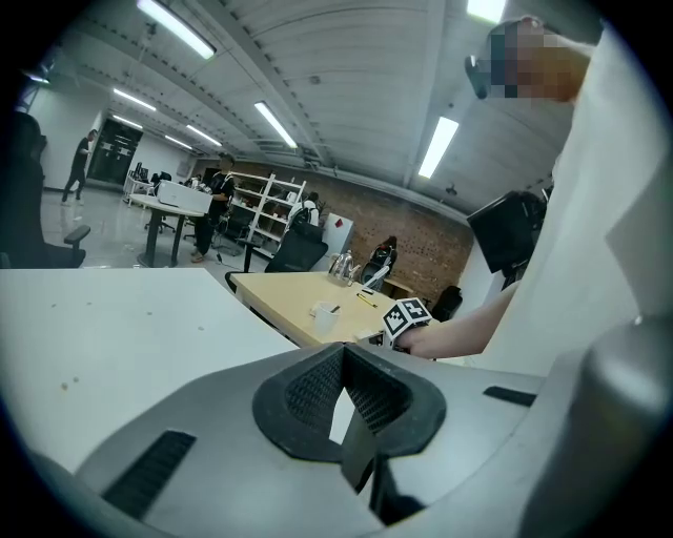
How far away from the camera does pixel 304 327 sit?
1.372ft

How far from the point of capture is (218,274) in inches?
74.36

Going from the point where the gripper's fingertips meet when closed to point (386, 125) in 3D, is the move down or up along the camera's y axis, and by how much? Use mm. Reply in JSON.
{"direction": "up", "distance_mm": 2152}

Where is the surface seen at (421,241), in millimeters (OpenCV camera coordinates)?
(1799, -571, 3248)

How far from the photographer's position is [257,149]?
359.9cm

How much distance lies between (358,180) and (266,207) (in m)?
2.337

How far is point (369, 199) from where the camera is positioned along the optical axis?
3.508 m

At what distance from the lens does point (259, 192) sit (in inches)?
144.76

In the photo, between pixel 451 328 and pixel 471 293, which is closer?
pixel 451 328

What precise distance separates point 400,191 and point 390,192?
240 mm

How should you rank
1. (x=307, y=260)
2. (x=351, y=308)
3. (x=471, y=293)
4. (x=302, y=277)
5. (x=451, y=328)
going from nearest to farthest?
(x=451, y=328)
(x=351, y=308)
(x=302, y=277)
(x=307, y=260)
(x=471, y=293)

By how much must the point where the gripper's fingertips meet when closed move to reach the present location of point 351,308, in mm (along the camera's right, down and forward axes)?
(48, 132, 586)

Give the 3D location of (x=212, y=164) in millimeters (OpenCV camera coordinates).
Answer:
(-3784, -3085, 3516)

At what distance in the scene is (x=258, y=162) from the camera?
4000 mm

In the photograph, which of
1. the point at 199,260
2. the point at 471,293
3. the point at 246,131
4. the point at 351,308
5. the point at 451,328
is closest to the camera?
the point at 451,328

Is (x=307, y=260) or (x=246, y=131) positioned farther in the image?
(x=246, y=131)

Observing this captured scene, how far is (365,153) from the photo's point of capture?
2768 millimetres

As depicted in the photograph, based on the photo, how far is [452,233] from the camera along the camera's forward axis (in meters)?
3.089

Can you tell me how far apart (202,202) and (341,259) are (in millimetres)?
1875

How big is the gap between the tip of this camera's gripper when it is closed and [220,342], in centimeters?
27.3

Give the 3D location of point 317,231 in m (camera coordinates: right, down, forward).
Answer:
(-0.212, -0.338, 1.485)

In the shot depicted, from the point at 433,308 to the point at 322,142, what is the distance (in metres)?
4.134

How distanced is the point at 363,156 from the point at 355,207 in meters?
1.144

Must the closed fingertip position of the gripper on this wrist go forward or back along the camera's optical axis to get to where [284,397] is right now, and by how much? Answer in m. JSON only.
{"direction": "back", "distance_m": 0.057}

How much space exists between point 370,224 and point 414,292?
1.803 metres

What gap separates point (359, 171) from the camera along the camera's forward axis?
140.04 inches

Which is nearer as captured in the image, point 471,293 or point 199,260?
point 199,260
